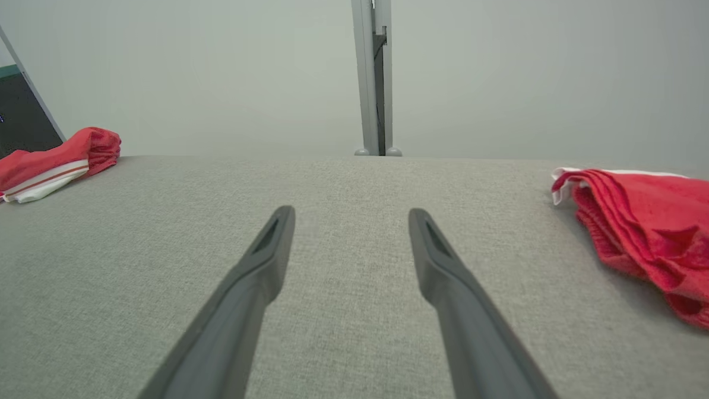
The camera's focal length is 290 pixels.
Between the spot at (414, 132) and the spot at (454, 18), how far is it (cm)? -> 23.3
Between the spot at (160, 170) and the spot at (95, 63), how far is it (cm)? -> 58.9
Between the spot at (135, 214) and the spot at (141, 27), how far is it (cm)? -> 60.0
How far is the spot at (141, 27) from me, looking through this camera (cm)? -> 66.2
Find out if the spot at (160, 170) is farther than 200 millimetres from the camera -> Yes
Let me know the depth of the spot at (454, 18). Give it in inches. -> 21.0
